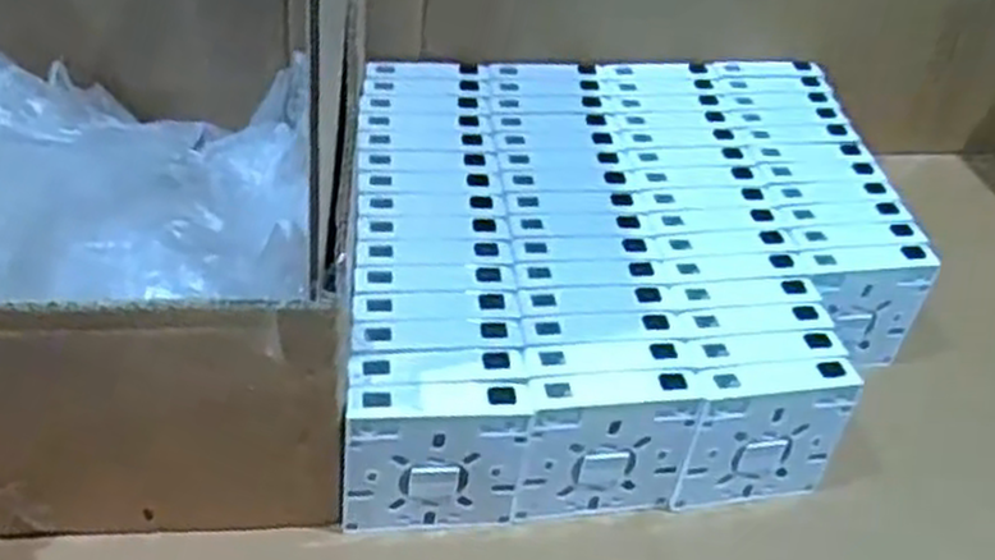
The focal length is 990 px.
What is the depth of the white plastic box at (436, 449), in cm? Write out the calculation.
Edges: (343, 456), (523, 456)
Real size ≈ 8.8 cm
Apparent size = 523 − 343 = 180 px
Distance = focal length × real size / apparent size = 990 × 8.8 / 180 = 48.4 cm
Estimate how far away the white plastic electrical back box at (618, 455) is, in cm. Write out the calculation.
Edges: (511, 519), (693, 376)
Real size ≈ 11.7 cm
Apparent size = √((693 − 511)² + (519 − 376)²) = 231 px
Distance = focal length × real size / apparent size = 990 × 11.7 / 231 = 50.1 cm
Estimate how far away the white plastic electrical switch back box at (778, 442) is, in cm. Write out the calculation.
Edges: (670, 506), (859, 375)
Real size ≈ 12.1 cm
Apparent size = √((859 − 670)² + (506 − 375)²) = 230 px
Distance = focal length × real size / apparent size = 990 × 12.1 / 230 = 52.1 cm
